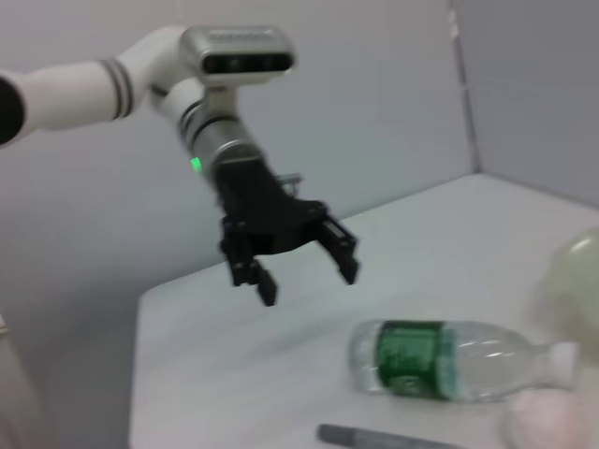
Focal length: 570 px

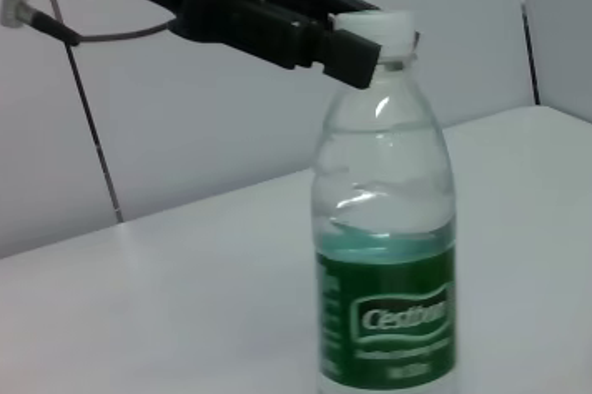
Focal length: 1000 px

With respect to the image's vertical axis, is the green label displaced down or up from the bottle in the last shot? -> down
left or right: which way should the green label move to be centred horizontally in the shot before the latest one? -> left
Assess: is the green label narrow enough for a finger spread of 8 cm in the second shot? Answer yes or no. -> yes
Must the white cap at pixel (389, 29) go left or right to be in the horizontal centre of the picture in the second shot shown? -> left
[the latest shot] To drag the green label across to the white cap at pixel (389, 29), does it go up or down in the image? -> up
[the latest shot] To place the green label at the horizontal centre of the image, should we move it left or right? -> left
